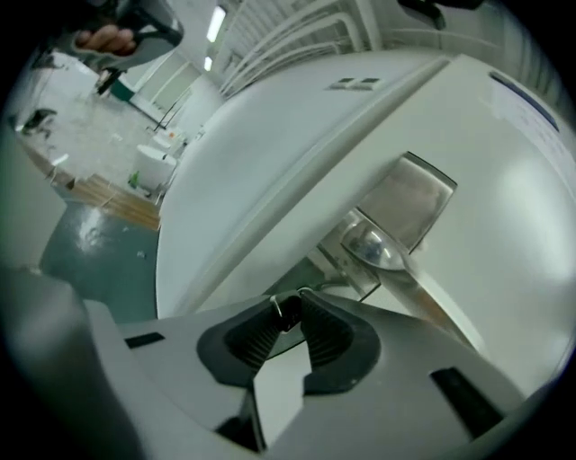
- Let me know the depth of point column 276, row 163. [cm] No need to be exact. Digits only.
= 33
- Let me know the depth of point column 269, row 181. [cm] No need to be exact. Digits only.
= 32
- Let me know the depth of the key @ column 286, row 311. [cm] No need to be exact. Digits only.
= 10
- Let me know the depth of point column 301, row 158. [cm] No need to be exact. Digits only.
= 29
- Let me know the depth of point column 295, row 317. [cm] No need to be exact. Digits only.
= 10
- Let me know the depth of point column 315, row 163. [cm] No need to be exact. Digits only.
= 24
